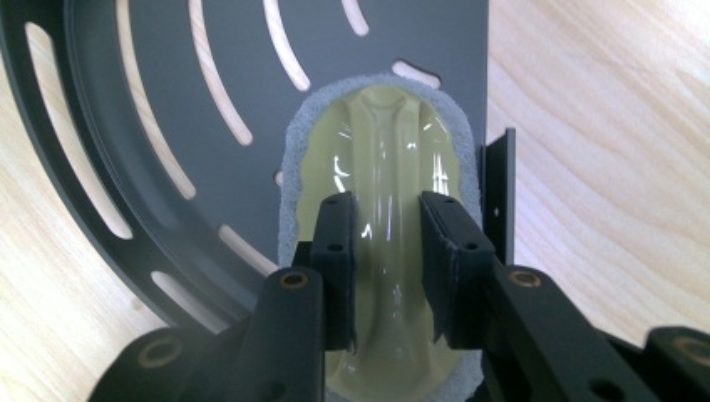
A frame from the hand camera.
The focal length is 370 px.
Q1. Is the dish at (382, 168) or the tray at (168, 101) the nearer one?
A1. The dish.

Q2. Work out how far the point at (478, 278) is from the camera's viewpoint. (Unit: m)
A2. Around 0.076 meters.

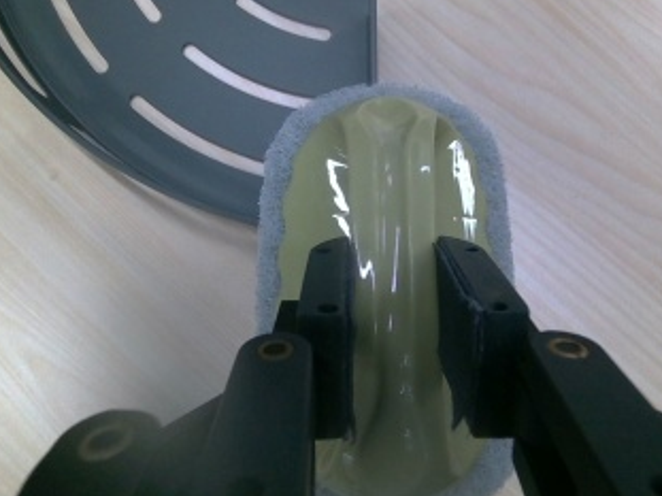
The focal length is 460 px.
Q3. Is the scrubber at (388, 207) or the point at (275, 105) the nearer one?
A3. The scrubber at (388, 207).

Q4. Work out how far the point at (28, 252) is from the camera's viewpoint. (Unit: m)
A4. Around 0.259 meters.

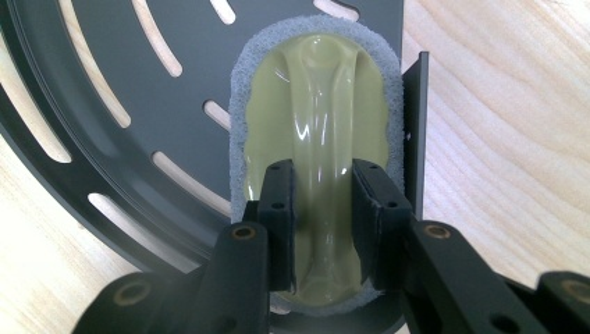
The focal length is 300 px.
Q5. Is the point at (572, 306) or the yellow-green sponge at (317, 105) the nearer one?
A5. The point at (572, 306).

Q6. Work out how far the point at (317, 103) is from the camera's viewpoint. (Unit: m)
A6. Around 0.094 meters.

